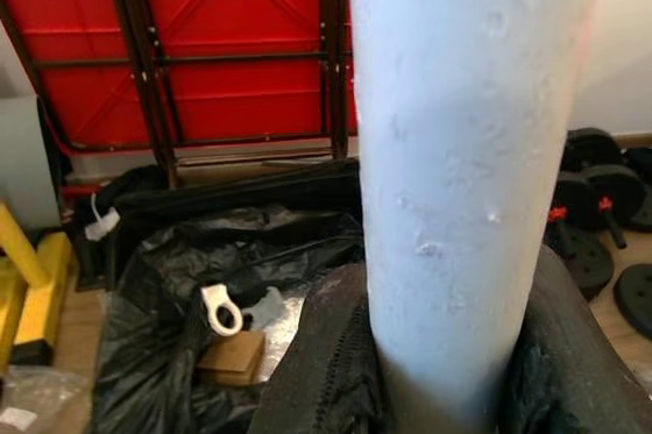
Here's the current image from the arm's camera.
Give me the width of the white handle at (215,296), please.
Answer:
4.7 centimeters.
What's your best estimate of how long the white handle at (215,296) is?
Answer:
8.8 centimeters.
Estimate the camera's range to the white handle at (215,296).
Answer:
79.1 centimeters.
